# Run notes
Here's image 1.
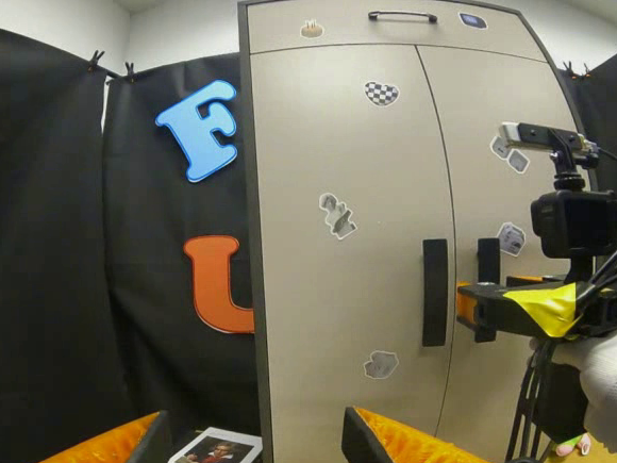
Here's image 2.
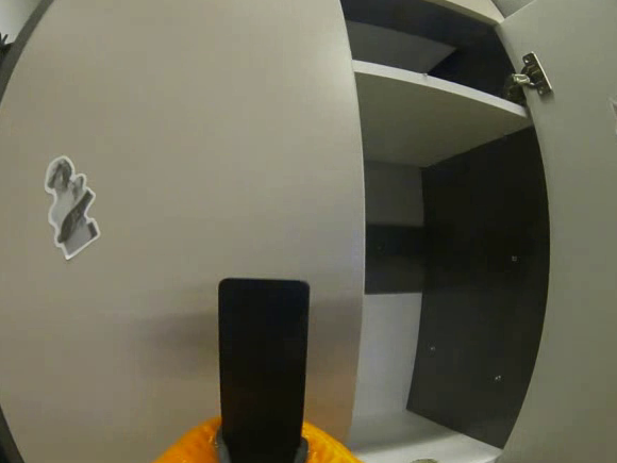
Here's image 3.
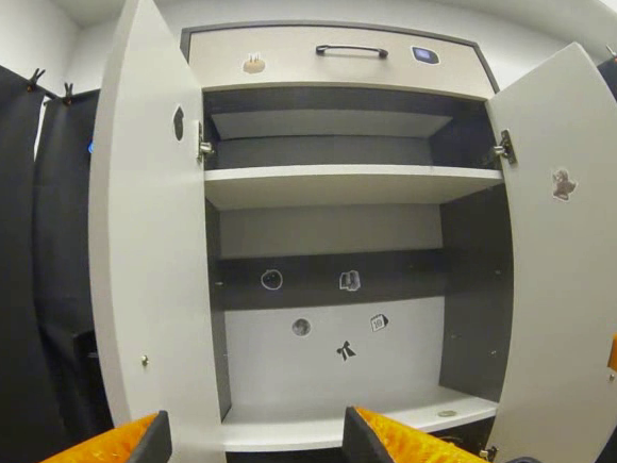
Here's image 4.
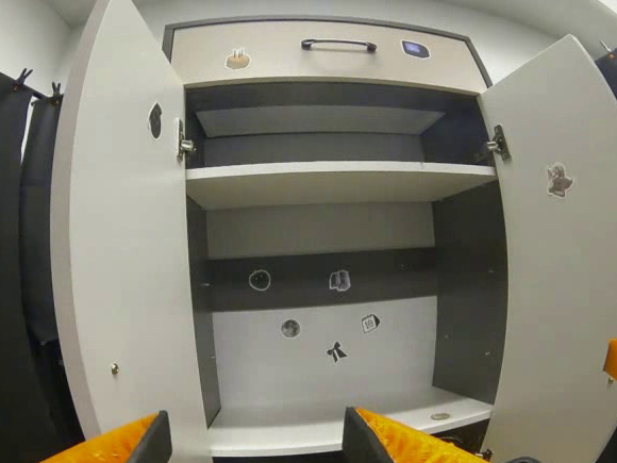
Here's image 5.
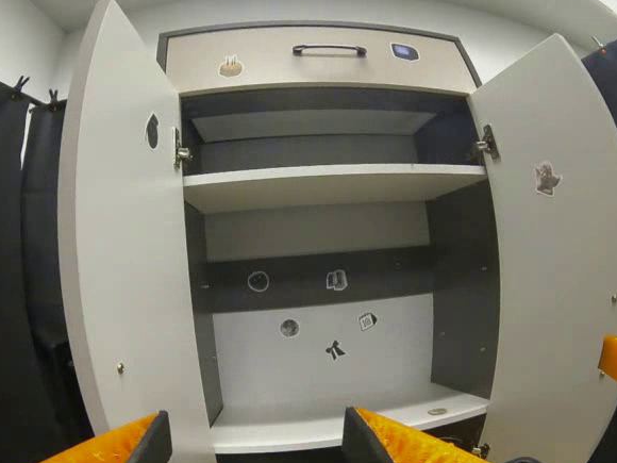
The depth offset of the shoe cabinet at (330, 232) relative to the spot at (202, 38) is 10in.
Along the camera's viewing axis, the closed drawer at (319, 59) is 18in out.
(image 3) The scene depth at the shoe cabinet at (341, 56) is 18in.
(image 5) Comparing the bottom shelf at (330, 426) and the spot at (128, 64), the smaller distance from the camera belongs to the spot at (128, 64).
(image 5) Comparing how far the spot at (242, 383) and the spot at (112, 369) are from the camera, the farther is the spot at (242, 383).
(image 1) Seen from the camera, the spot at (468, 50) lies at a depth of 17in.
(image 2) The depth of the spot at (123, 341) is 7in.
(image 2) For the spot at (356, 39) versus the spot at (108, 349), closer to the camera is the spot at (108, 349).
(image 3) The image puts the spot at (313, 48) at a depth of 18in.
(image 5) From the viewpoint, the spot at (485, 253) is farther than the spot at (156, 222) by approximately 8in.
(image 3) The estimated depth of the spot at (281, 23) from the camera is 19in.
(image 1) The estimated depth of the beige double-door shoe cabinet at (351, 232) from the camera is 16in.
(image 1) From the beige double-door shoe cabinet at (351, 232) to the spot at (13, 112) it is 33in.
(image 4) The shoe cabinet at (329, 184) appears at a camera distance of 20in.
